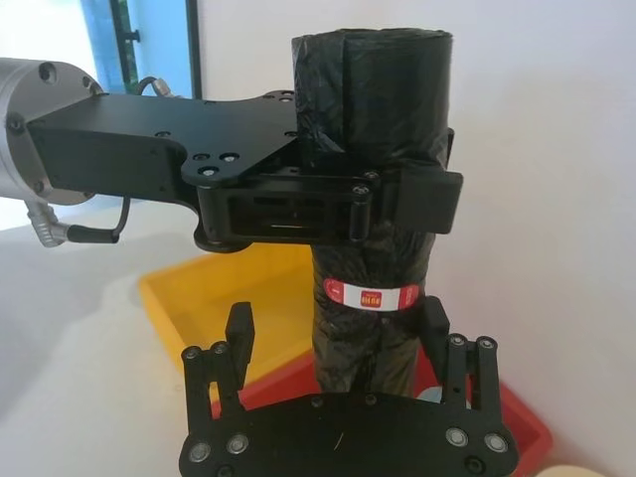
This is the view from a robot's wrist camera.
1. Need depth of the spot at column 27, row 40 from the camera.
Roughly 185.4 cm.
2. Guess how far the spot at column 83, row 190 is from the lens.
I'd estimate 14.4 cm.
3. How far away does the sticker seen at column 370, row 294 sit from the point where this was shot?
The camera is 14.0 cm from the sticker seen at column 370, row 294.
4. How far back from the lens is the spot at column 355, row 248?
Its depth is about 13.0 cm.
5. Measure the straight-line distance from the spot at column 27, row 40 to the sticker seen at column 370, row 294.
Approximately 242.7 cm.
